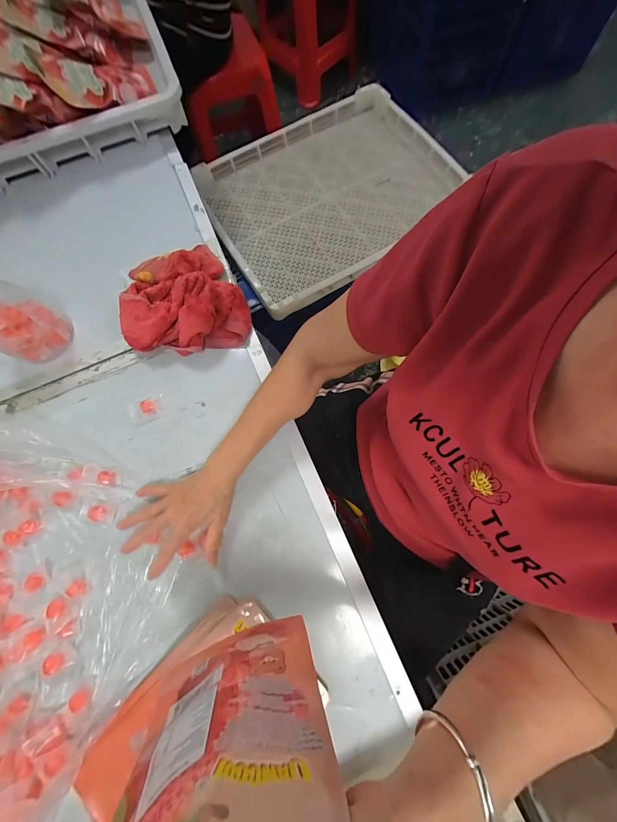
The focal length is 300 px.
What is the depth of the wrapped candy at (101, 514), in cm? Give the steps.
Endpoints: (87, 513), (113, 513)
True size ≈ 3.8 cm
Apparent size = 113 − 87 = 26 px
Distance from the camera = focal length × true size / apparent size = 300 × 3.8 / 26 = 43.8 cm
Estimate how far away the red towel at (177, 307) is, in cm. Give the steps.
Endpoints: (118, 309), (250, 309)
True size ≈ 21.5 cm
Apparent size = 250 − 118 = 132 px
Distance from the camera = focal length × true size / apparent size = 300 × 21.5 / 132 = 48.9 cm
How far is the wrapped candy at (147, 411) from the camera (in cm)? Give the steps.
Endpoints: (131, 417), (163, 404)
True size ≈ 5.7 cm
Apparent size = √((163 − 131)² + (417 − 404)²) = 35 px
Distance from the camera = focal length × true size / apparent size = 300 × 5.7 / 35 = 48.9 cm
